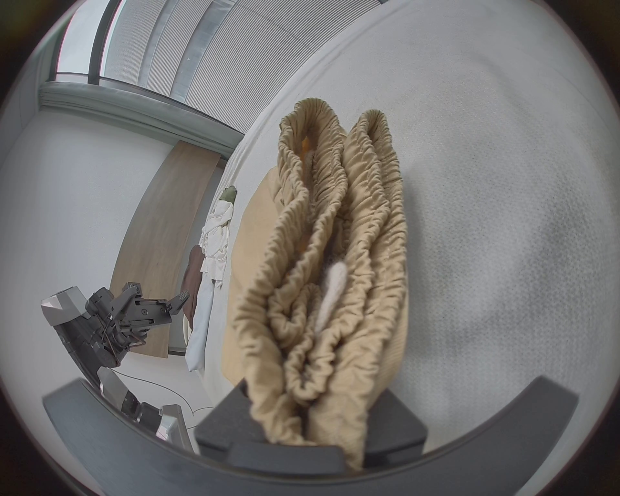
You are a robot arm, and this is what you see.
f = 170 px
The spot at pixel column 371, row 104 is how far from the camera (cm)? 13.0 cm
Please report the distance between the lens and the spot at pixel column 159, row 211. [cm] 82.5 cm
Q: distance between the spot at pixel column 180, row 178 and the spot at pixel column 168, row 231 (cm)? 40.7 cm
